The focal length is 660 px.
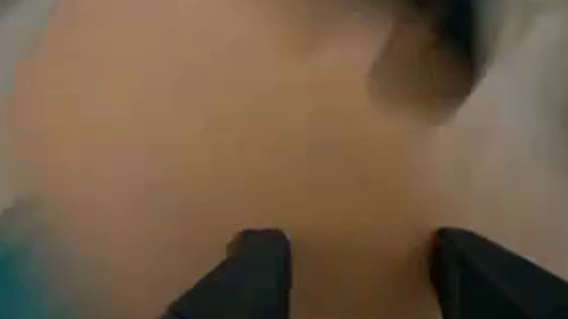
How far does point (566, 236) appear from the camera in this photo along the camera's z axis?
1.612 ft

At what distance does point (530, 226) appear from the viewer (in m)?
0.489

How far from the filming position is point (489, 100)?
565mm

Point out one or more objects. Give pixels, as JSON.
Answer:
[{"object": "orange bowl", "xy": [206, 116]}]

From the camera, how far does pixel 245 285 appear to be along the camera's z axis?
8.2 centimetres

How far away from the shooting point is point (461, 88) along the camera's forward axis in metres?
0.201

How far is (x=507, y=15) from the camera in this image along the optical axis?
2.140ft
